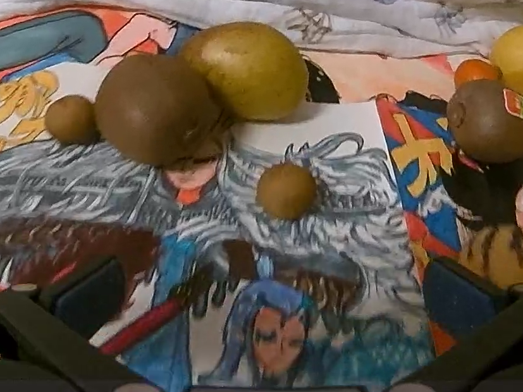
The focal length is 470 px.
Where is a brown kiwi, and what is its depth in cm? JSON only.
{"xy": [156, 109], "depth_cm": 21.5}
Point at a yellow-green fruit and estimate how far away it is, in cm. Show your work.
Pixel: (246, 69)
Edges: (214, 26), (293, 114)
Span in the image = √((293 − 214)² + (114 − 26)²) = 118 px
Actual span ≈ 6.6 cm
Depth = focal length × actual span / span in the image = 470 × 6.6 / 118 = 26.3 cm
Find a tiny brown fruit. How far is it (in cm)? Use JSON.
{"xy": [71, 119], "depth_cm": 22.7}
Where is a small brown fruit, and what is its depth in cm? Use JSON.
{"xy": [286, 189], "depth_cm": 21.5}
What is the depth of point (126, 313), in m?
0.172
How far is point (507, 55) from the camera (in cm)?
32.6
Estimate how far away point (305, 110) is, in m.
0.289
